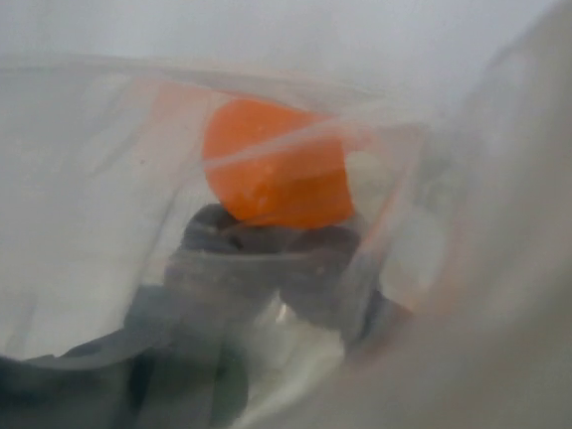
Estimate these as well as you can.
> Compute the depth of the surface at (369, 66) in camera coordinates.
A. 128 millimetres
B. 73 millimetres
C. 223 millimetres
C
> Identify the one closer to the camera: the surface at (364, 43) or the surface at (16, 189).
A. the surface at (16, 189)
B. the surface at (364, 43)
B
> Is the surface at (116, 72) farther from the camera than the surface at (394, 102)?
A. No
B. Yes
B
